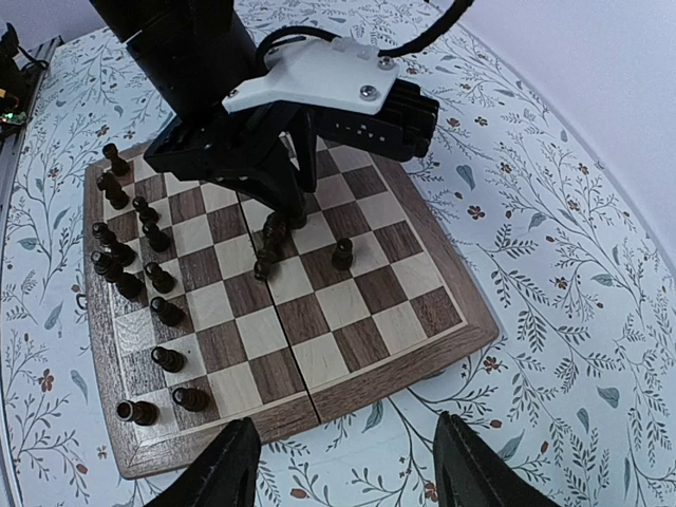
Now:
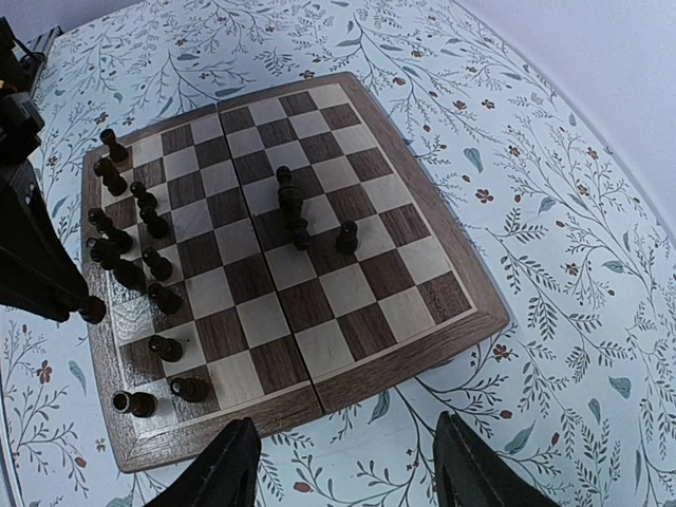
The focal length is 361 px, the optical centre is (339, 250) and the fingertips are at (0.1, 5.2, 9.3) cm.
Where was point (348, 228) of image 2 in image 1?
[343, 245]
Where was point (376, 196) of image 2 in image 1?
[371, 214]
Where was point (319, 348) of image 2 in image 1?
[315, 359]
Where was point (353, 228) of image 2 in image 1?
[348, 245]
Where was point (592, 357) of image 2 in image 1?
[580, 368]
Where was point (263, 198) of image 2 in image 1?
[262, 214]
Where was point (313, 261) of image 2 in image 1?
[309, 276]
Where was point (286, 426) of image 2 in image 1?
[284, 434]
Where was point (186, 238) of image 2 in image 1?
[187, 252]
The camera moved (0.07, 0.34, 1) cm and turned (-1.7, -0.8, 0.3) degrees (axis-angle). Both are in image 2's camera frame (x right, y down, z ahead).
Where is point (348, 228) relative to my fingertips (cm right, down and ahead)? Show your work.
In image 1: (343, 245)
Lens distortion: small
With the camera's turn undone = (343, 245) rotated by (1.7, 0.8, -0.3) degrees = (348, 234)
Disparity in y = 234 - 228 = 6 px, too small to triangulate
Depth: about 23.3 cm
Right of the camera = (x - centre x) * depth / focal length = (348 - 339) * 23.3 / 361 = 0.6 cm
Down from the camera = (y - centre y) * depth / focal length = (228 - 250) * 23.3 / 361 = -1.4 cm
Offset = (right, down, depth) - fingertips = (0.6, -1.4, 23.3) - (0.1, 5.2, 9.3) = (0.5, -6.6, 14.0) cm
Between the fingers? no
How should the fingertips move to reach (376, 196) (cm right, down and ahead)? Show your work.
In image 1: (371, 214)
Lens distortion: small
With the camera's turn undone = (371, 214) rotated by (1.7, 0.8, -0.3) degrees = (376, 203)
Disparity in y = 203 - 196 = 7 px, too small to triangulate
Depth: about 27.1 cm
Right of the camera = (x - centre x) * depth / focal length = (376 - 339) * 27.1 / 361 = 2.8 cm
Down from the camera = (y - centre y) * depth / focal length = (196 - 250) * 27.1 / 361 = -4.1 cm
Offset = (right, down, depth) - fingertips = (2.8, -4.1, 27.1) - (0.1, 5.2, 9.3) = (2.7, -9.3, 17.8) cm
Between the fingers? no
